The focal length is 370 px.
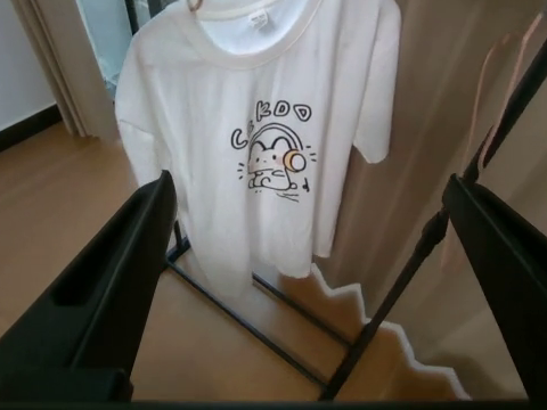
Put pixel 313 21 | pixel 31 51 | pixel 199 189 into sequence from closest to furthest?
1. pixel 313 21
2. pixel 199 189
3. pixel 31 51

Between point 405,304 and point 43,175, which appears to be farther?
point 43,175

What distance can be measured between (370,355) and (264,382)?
1.168 feet

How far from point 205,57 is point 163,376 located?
39.56 inches

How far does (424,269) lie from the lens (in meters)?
0.977

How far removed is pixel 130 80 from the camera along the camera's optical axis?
0.519 m

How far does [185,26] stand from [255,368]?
102.4 centimetres

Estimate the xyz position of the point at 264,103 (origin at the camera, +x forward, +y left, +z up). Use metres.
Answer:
(0.616, 0.014, 0.170)

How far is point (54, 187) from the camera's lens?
1593 mm

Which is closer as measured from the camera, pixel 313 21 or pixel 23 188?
pixel 313 21

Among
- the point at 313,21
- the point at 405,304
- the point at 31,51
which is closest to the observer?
the point at 313,21

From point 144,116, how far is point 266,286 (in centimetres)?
89.8

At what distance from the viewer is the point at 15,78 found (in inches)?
62.96

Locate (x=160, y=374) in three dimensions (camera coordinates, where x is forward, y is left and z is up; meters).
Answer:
(1.153, 0.353, -0.528)

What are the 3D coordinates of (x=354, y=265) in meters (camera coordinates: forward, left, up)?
(1.176, -0.262, -0.196)

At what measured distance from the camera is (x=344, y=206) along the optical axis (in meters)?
0.947

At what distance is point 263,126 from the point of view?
65.5 centimetres

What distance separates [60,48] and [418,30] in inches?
51.03

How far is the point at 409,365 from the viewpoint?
118.8cm

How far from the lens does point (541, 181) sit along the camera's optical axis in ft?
1.981

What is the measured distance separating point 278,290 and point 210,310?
0.810 feet

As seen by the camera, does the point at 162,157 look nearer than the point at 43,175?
Yes

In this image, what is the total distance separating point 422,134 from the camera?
0.729 metres
